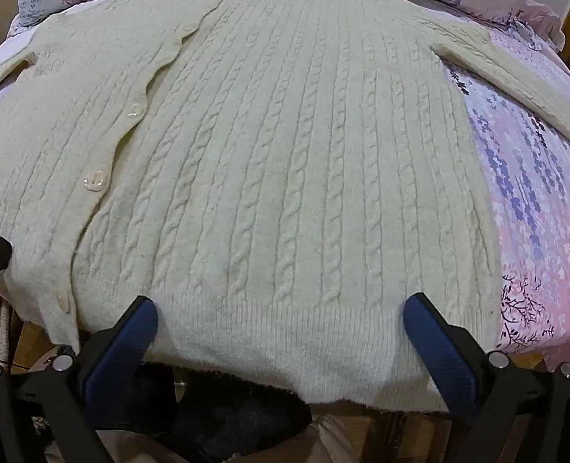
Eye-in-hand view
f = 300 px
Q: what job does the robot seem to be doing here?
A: arranging or folding a cardigan
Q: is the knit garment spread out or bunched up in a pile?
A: spread out
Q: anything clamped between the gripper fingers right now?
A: no, nothing clamped
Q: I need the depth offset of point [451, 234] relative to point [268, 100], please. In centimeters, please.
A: about -3.5 cm
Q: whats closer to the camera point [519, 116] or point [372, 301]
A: point [372, 301]
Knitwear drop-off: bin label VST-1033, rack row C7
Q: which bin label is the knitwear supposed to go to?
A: The knitwear goes to bin label VST-1033.
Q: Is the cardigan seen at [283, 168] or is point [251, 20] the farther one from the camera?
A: point [251, 20]
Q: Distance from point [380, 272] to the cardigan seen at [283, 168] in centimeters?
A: about 6.5 cm
